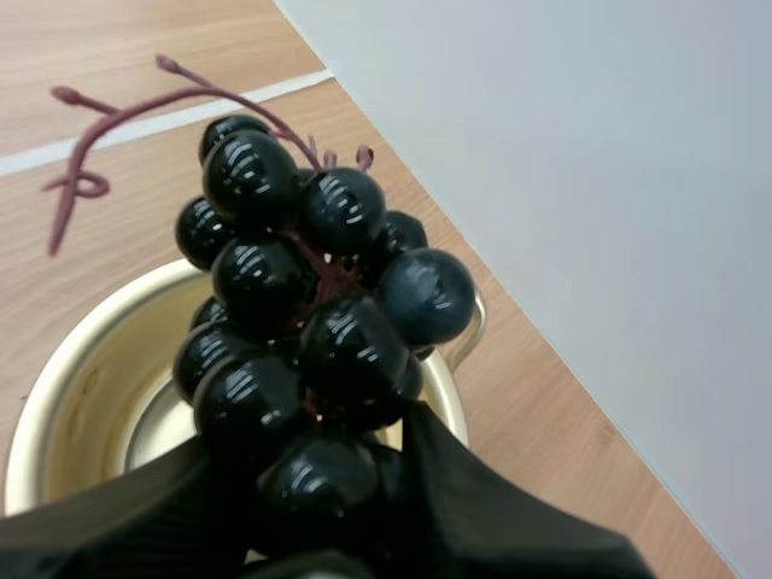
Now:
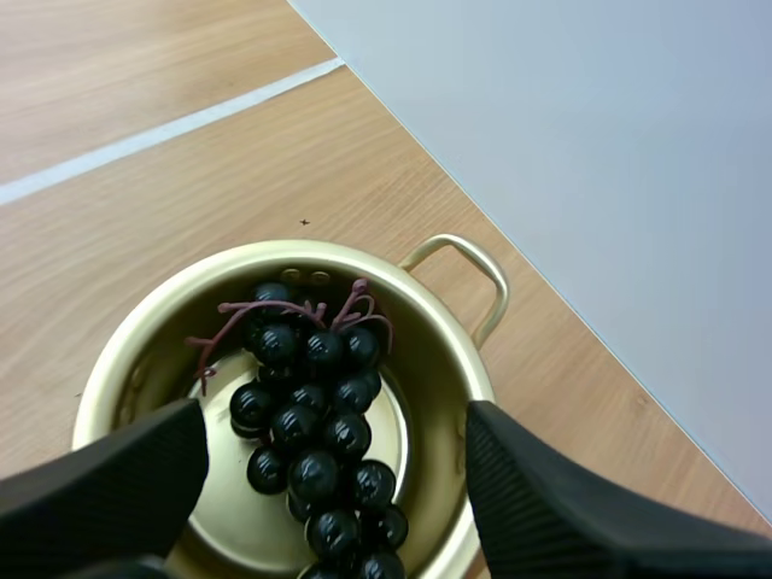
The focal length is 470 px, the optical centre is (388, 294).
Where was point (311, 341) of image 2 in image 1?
moved
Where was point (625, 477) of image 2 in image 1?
[589, 508]
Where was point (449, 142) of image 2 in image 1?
[433, 163]
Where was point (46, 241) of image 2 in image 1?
[3, 231]
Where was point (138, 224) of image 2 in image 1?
[106, 221]
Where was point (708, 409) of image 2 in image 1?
[672, 444]
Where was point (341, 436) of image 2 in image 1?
moved
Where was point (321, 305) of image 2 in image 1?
moved
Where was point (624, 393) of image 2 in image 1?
[591, 424]
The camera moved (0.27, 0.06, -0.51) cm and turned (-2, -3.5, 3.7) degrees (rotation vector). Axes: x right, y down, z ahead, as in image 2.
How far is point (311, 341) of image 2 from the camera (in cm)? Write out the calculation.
In image 1: it moved, so can't triangulate
Estimated depth ≈ 20.8 cm
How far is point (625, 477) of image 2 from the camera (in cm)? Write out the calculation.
In image 1: (589, 508)
Lens distortion: small
Corrected for the turn = (589, 508) rotated by (2, 3.5, -3.7) degrees = (634, 480)
Shift in x = 634 - 625 = 9 px, too small to triangulate
Estimated depth ≈ 28.6 cm
